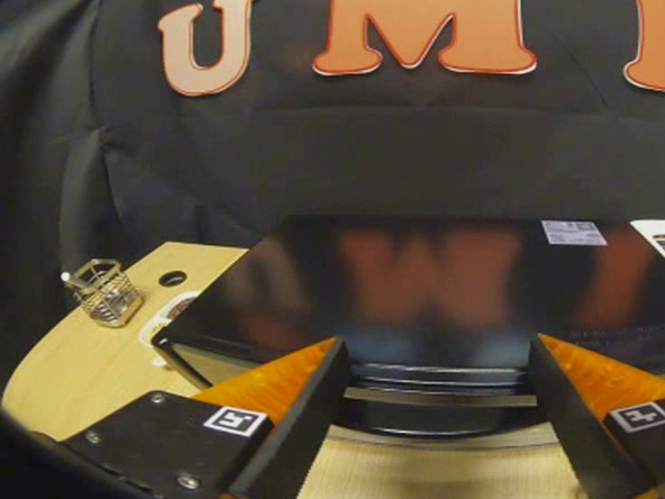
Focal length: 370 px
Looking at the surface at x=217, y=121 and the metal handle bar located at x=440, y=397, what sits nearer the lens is the metal handle bar located at x=440, y=397.
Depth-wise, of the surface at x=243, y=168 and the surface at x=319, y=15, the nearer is the surface at x=319, y=15.
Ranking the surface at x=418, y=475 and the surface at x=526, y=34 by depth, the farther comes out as the surface at x=526, y=34.
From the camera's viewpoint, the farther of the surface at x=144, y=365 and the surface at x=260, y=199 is the surface at x=260, y=199.
